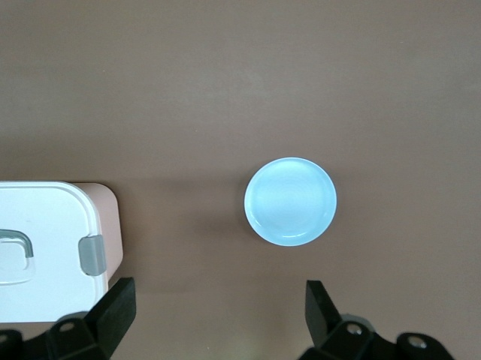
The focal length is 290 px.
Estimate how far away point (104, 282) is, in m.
0.478
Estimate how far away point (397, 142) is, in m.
0.577
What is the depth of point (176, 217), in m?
0.610
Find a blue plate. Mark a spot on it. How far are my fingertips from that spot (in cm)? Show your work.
Where the fingertips would meet: at (223, 286), depth ≈ 16.4 cm
Blue plate: at (289, 200), depth ≈ 59.5 cm
Ahead = object depth - fingertip depth = 59.5 - 16.4 = 43.1 cm
Right of the fingertips ≈ 10.8 cm
Down from the fingertips ≈ -2.0 cm
Distance = sqrt(ahead^2 + right^2 + down^2) = sqrt(43.1^2 + 10.8^2 + (-2.0)^2) = 44.5 cm
